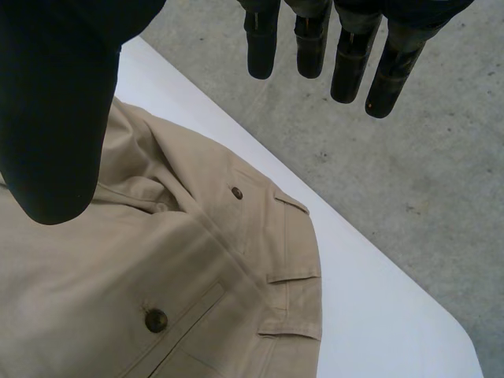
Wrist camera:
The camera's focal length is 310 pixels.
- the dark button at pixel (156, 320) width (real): 1.6 centimetres.
